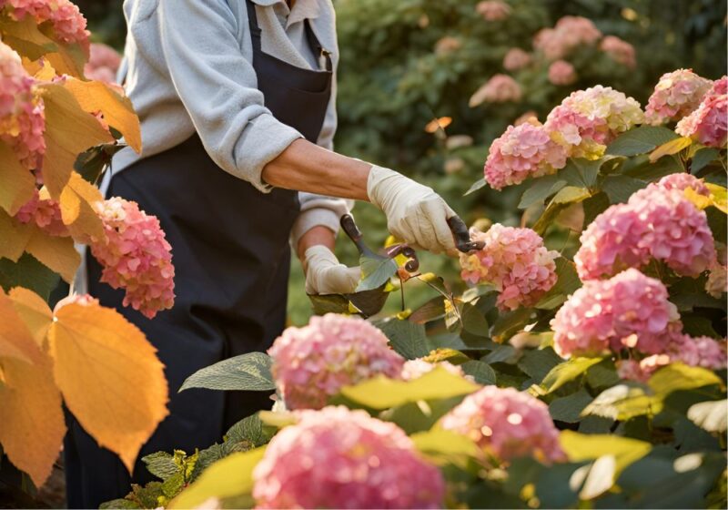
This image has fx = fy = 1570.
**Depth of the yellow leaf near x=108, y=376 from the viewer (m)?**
1.65 metres

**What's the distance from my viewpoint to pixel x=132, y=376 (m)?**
1.66 metres

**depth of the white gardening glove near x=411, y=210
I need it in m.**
2.47 metres

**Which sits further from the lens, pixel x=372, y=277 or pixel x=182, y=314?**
pixel x=182, y=314

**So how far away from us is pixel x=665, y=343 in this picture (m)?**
1.73 metres

